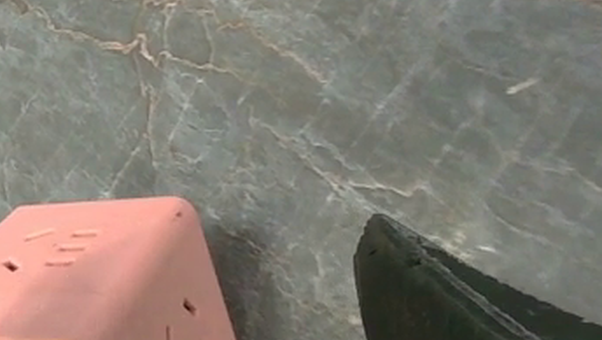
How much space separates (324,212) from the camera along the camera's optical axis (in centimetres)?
21.8

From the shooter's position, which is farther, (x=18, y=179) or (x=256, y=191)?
(x=18, y=179)

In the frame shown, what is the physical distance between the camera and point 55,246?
0.593ft

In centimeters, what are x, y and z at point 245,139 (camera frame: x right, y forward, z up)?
(-1.7, 23.0, 0.9)

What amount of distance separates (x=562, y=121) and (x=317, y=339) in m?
0.084

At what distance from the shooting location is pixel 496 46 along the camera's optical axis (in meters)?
0.213

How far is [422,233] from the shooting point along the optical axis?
20.9cm

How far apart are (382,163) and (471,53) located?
0.038 meters

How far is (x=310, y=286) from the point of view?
8.47 inches

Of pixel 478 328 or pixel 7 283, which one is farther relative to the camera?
pixel 7 283

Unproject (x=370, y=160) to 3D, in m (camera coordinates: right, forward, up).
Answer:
(0.018, 0.217, 0.003)

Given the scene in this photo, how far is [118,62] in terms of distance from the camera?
0.252 meters

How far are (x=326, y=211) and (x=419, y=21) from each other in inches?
2.33

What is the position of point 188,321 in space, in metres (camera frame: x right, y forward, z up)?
(-0.028, 0.183, -0.037)

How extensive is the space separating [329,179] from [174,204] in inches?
1.99

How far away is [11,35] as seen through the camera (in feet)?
0.889

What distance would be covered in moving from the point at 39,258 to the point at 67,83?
0.325ft

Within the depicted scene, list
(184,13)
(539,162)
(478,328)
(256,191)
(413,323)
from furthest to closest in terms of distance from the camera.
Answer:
(184,13)
(256,191)
(539,162)
(413,323)
(478,328)

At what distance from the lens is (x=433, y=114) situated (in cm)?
21.4

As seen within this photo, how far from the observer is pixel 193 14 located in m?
0.246

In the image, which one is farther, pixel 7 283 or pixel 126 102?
pixel 126 102

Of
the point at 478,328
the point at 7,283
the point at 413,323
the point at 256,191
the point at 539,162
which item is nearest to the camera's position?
the point at 478,328
